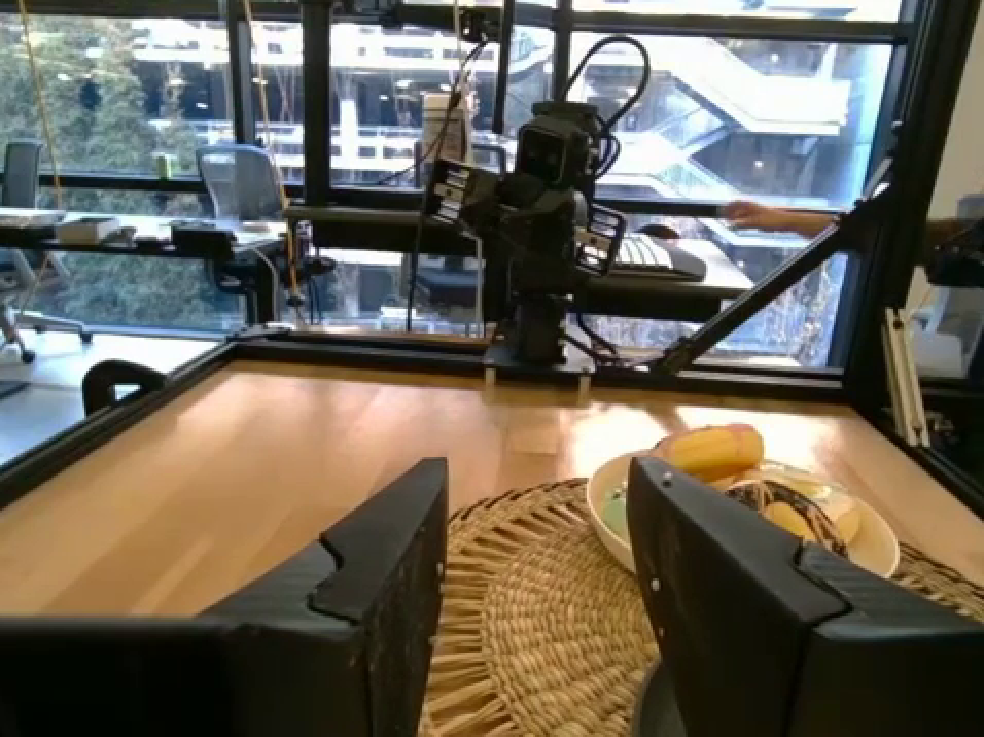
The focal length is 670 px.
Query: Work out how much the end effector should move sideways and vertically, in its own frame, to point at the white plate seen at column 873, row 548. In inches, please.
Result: Right: 9.1 inches / down: 7.3 inches
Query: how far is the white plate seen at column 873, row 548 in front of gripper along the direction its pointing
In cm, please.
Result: Approximately 25.3 centimetres
